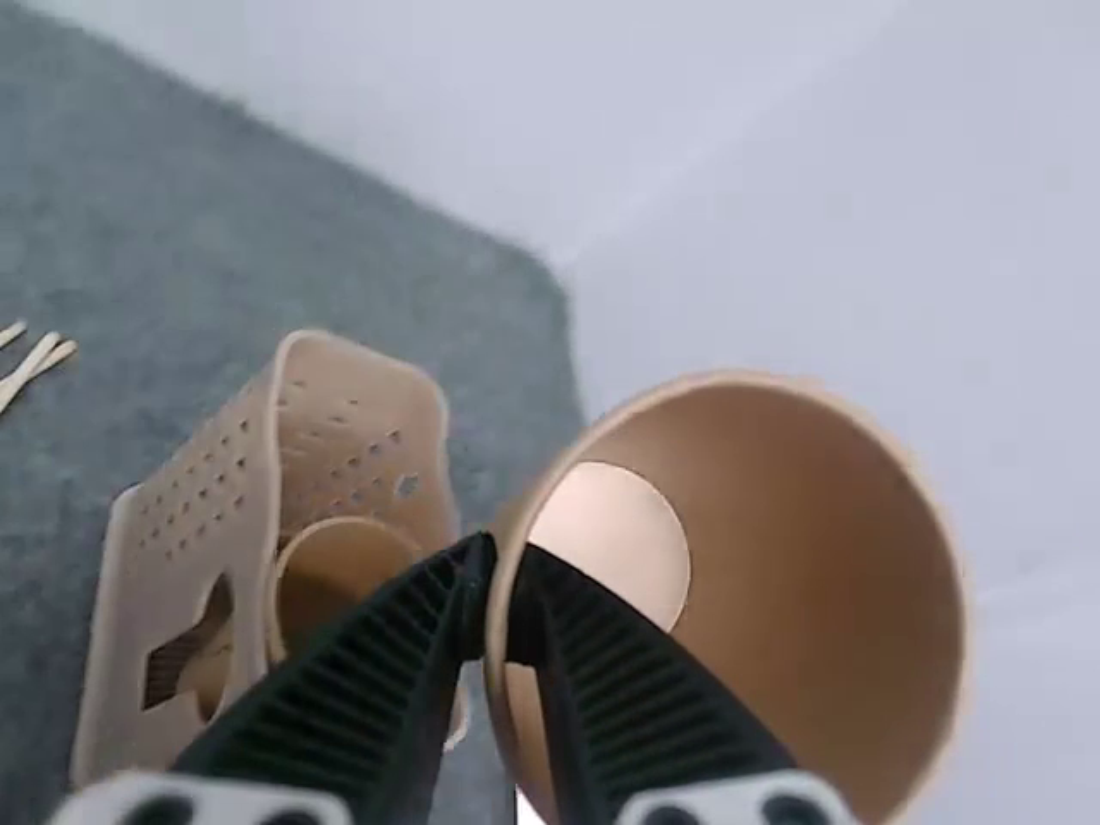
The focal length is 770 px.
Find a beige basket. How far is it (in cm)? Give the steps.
Pixel: (337, 430)
Edges: (88, 659), (436, 387)
Apparent span = sqrt((436 - 88)**2 + (659 - 387)**2) = 442 px
Real span ~ 18.4 cm
Depth = focal length * real span / apparent span = 770 * 18.4 / 442 = 32.1 cm
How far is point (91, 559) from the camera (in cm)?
34.3
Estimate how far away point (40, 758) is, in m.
0.298
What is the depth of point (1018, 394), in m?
0.465
